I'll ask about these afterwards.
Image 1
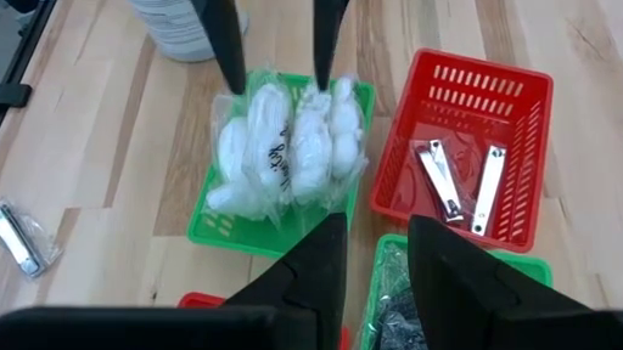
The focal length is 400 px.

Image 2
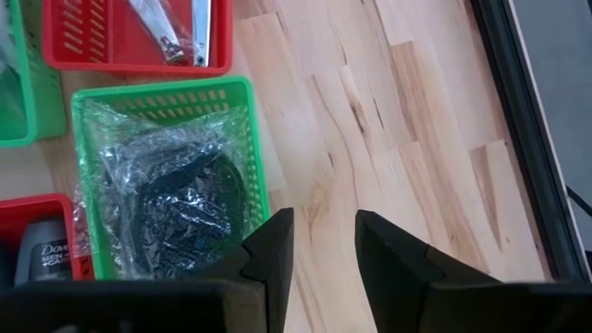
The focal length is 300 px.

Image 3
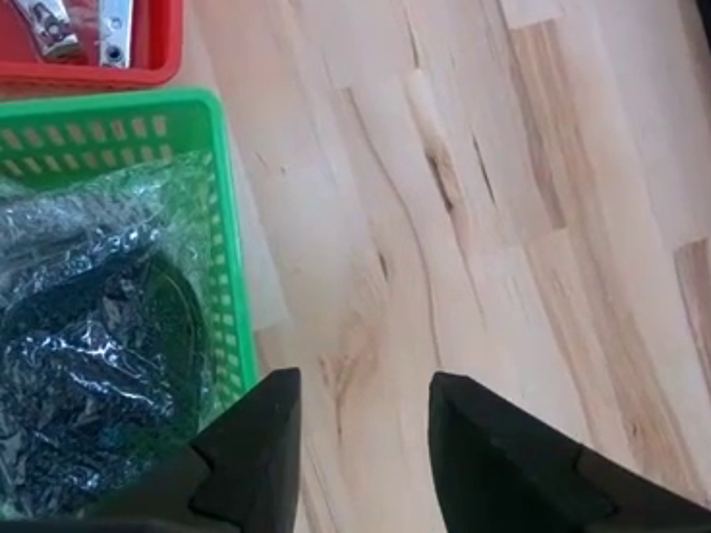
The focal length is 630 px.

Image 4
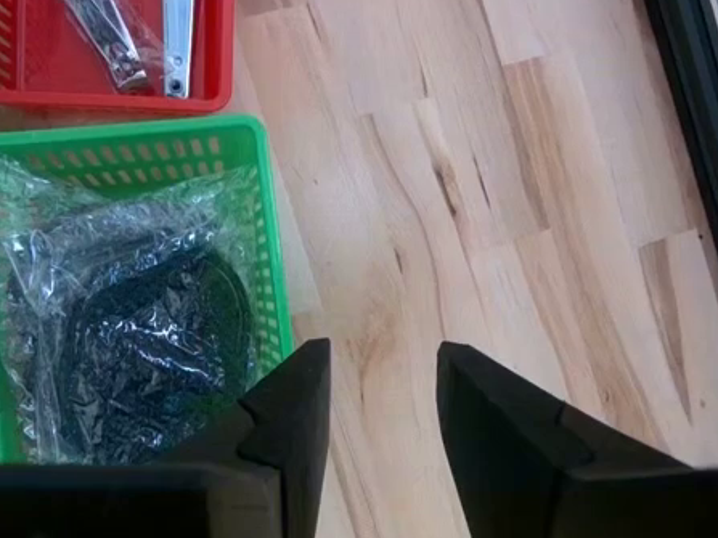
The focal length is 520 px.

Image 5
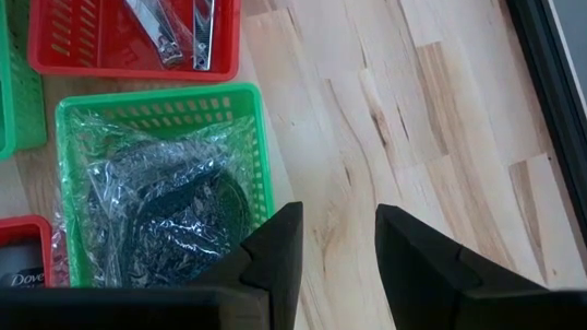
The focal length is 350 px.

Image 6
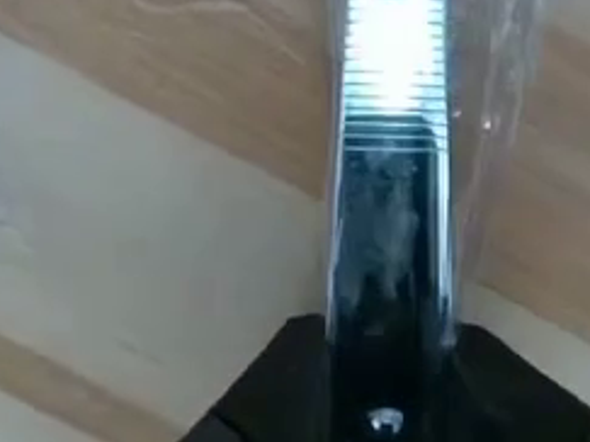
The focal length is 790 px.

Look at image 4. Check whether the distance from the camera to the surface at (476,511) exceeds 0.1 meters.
No.

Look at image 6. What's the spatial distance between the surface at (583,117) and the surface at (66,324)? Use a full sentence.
The distance from the surface at (583,117) to the surface at (66,324) is 0.07 meters.

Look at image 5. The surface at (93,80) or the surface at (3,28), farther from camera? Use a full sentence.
Of the two, the surface at (93,80) and the surface at (3,28), the farther is the surface at (93,80).

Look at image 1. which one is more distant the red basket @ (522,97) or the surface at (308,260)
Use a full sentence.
Ranking the red basket @ (522,97) and the surface at (308,260) by depth, the farther comes out as the red basket @ (522,97).

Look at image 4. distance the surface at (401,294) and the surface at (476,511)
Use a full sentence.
In the real scene, the surface at (401,294) and the surface at (476,511) are separated by 0.19 meters, point to point.

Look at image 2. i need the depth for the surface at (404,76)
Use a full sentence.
Relative to the camera, the surface at (404,76) sits at a depth of 0.28 meters.

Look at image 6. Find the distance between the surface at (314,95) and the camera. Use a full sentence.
As far as I can tell, the surface at (314,95) is 0.10 meters from the camera.

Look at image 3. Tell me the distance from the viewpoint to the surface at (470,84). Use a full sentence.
From the lens, the surface at (470,84) is about 0.28 meters away.

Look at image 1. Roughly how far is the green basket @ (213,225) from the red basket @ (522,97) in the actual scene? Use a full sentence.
The distance from the green basket @ (213,225) to the red basket @ (522,97) is 0.28 meters.

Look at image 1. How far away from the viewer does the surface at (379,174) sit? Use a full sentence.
The surface at (379,174) has a depth from the camera of 0.29 meters.

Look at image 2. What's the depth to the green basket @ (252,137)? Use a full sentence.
The distance from the camera to the green basket @ (252,137) is 0.20 meters.

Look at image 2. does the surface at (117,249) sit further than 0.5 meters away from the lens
No.

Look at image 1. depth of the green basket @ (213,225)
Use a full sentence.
In camera coordinates, the green basket @ (213,225) has a depth of 0.31 meters.

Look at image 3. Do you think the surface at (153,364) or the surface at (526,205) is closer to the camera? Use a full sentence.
Comparing the surface at (153,364) with the surface at (526,205), the nearer to the camera is the surface at (153,364).

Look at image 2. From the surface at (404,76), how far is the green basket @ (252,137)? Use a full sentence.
Between the surface at (404,76) and the green basket @ (252,137), the distance is 0.17 meters.

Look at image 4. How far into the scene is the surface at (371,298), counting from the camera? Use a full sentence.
The distance from the camera to the surface at (371,298) is 0.27 meters.

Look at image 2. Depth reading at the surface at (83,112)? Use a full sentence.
Along the camera's viewing axis, the surface at (83,112) is 0.19 meters out.

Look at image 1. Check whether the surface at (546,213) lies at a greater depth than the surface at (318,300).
Yes.

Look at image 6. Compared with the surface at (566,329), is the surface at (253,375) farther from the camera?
No.

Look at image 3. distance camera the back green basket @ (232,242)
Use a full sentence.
The photo places the back green basket @ (232,242) at a depth of 0.20 meters.

